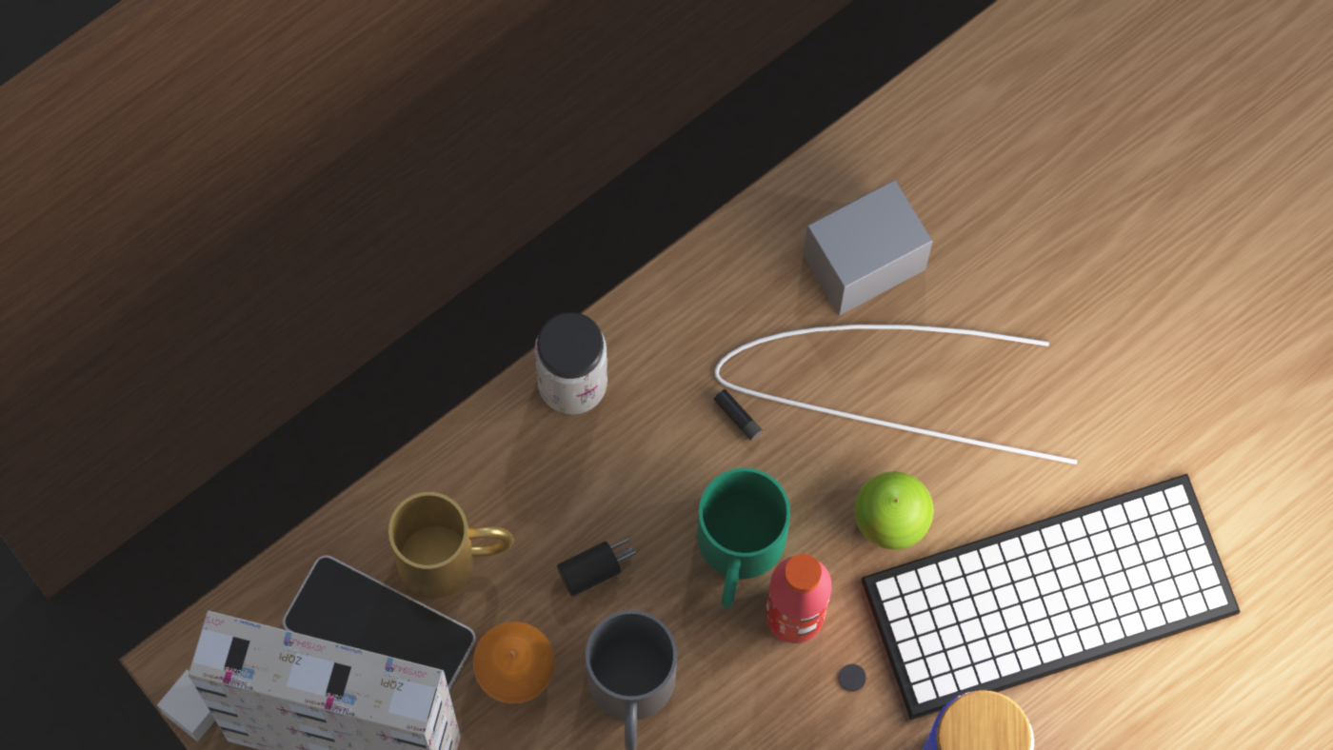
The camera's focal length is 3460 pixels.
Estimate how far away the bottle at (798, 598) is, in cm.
287.4
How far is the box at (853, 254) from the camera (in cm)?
313.7
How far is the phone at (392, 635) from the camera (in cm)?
301.5
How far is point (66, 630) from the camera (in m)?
3.943
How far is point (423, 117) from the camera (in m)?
3.495
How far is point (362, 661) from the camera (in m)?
2.696
